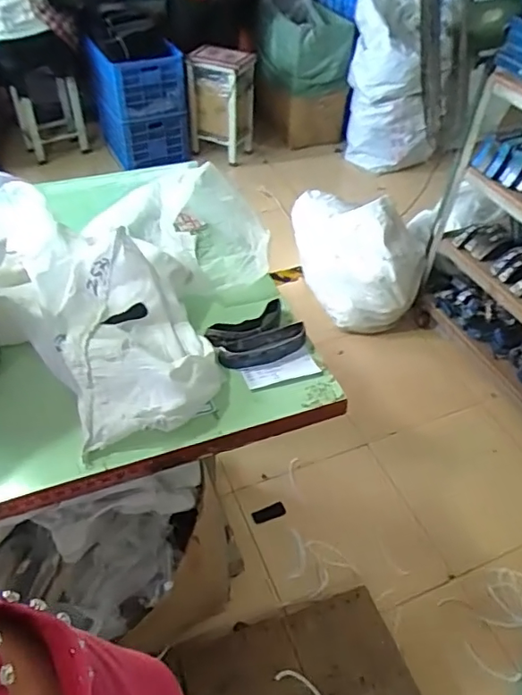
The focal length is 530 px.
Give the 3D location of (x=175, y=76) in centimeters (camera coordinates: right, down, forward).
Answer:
(-38.3, -121.7, 238.1)

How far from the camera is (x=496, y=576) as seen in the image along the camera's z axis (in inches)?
61.42

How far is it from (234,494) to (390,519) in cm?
49.9

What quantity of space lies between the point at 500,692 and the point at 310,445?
2.754 feet

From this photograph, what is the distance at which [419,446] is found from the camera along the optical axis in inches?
74.53

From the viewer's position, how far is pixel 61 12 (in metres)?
2.100

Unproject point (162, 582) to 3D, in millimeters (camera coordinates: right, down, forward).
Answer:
(-187, 445, 1004)

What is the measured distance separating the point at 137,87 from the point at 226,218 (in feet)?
4.476

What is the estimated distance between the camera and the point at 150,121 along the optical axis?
2.530 m

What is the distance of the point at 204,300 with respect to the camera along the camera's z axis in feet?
3.853

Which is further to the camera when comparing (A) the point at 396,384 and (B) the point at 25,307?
(A) the point at 396,384

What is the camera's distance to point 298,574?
60.02 inches

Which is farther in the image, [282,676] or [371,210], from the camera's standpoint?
[371,210]

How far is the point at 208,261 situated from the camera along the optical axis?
1335 millimetres

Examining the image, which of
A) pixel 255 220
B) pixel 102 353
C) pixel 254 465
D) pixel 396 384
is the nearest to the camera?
pixel 102 353

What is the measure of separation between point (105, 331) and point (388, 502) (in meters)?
1.151

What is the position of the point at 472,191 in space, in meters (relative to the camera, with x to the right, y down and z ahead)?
(0.876, -0.646, 2.199)

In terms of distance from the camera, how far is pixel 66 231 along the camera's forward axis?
1175mm

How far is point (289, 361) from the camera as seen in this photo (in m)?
1.100

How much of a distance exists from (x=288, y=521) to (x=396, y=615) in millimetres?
394

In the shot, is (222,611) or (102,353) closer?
(102,353)

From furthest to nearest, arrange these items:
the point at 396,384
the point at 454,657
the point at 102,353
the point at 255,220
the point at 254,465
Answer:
the point at 396,384 > the point at 254,465 > the point at 454,657 > the point at 255,220 > the point at 102,353

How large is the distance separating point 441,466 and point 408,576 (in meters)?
0.433
